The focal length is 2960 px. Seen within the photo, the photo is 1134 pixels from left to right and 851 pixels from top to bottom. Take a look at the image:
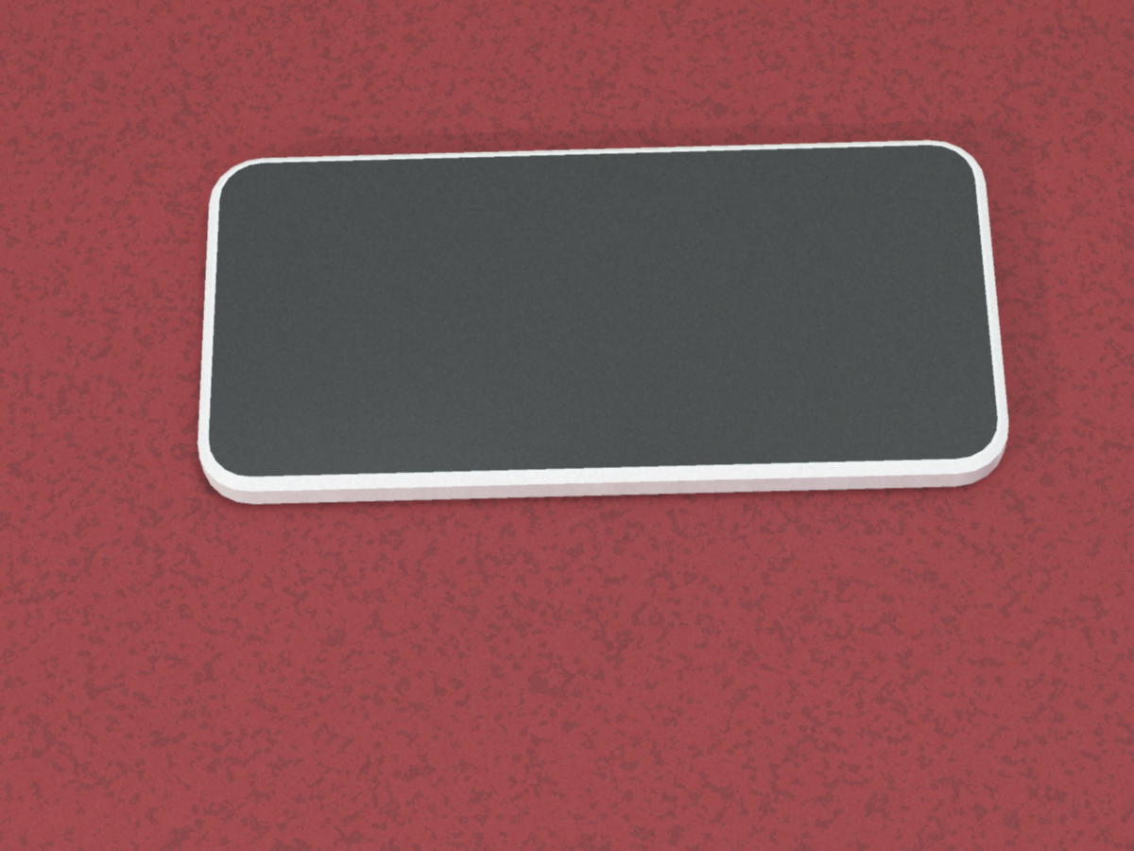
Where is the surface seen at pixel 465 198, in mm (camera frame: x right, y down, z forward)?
(-19, -41, 540)

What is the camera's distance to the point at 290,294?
0.532 metres

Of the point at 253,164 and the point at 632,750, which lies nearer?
the point at 632,750

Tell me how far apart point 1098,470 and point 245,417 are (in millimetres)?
150

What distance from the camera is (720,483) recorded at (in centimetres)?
51.6

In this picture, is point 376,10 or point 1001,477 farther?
point 376,10

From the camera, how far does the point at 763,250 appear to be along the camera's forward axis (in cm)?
53.4

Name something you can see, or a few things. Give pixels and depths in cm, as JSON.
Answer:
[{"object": "phone", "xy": [600, 323], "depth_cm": 52.7}]

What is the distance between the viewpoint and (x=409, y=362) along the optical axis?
52.5 centimetres

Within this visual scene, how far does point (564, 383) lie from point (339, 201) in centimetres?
5.6

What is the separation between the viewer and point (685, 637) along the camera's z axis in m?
0.508

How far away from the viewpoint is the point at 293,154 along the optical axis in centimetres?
55.5

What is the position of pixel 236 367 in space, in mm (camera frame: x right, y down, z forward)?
(-59, -10, 525)

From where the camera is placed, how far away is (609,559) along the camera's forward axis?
515 millimetres

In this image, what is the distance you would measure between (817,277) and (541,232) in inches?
2.00

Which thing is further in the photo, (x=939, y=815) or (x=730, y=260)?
(x=730, y=260)

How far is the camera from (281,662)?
508mm

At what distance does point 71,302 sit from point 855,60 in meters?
0.154
